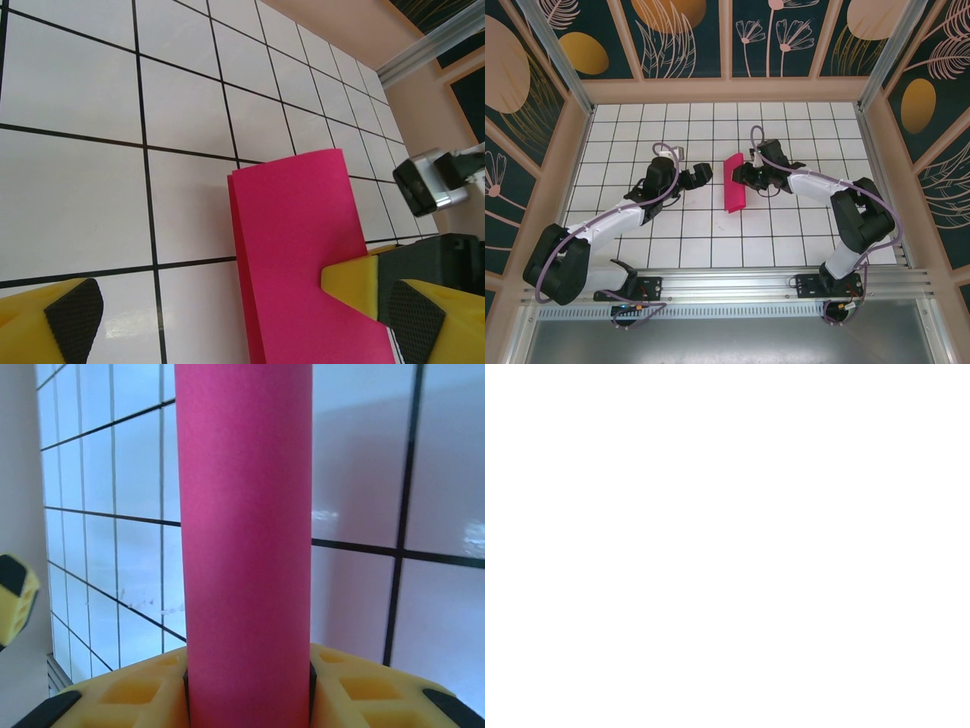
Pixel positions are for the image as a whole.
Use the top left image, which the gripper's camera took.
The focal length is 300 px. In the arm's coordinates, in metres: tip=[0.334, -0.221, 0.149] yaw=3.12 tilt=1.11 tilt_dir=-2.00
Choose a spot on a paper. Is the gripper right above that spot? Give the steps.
Paper: pixel (295, 228)
Where the gripper would land: (107, 321)
Gap right in the image ≈ 0.089 m
Gap up in the image ≈ 0.059 m
Image right, in the arm's axes = (cos(yaw), sin(yaw)) = (cos(3.12), sin(3.12)) = (-1.000, 0.022)
Image up, in the arm's axes = (-sin(yaw), cos(yaw)) = (-0.022, -1.000)
Move = gap right × image right + gap up × image up = 0.089 × (-1.000, 0.022) + 0.059 × (-0.022, -1.000) = (-0.090, -0.057) m
Target = tip + move = (0.334, -0.221) + (-0.090, -0.057) = (0.244, -0.278) m
Distance to move = √((-0.090)² + (-0.057)²) = 0.107 m
Lined up (within 0.02 m)? 0.107 ≥ 0.02, so no
